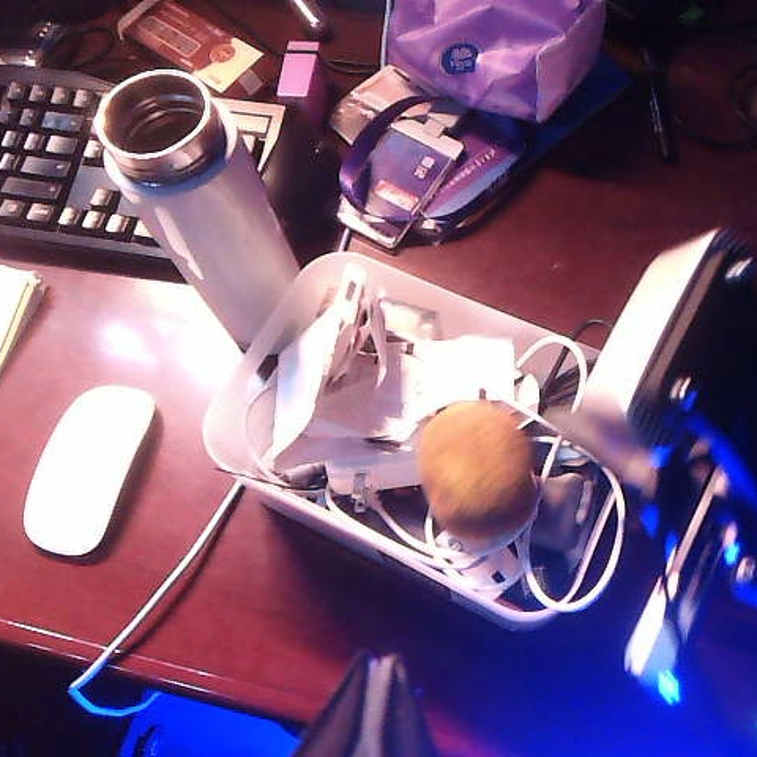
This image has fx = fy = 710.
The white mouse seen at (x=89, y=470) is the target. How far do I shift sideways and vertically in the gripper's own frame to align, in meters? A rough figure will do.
0.23 m left; 0.20 m down
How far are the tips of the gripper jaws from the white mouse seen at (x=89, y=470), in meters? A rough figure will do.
0.44 m
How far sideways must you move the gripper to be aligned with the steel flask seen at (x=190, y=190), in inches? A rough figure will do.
5 in left
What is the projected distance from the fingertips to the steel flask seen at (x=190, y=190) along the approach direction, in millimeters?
282 mm
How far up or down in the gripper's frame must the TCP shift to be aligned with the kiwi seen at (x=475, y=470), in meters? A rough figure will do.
0.13 m down
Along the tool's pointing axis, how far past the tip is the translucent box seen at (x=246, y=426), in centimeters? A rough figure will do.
29 cm
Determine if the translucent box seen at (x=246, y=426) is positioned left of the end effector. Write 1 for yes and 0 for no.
1
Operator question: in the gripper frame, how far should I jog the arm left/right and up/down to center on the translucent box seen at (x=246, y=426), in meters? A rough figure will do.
0.11 m left; 0.15 m down
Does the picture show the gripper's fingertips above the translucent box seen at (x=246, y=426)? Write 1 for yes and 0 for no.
0
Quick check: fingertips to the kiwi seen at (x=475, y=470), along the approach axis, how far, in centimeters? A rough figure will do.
22 cm
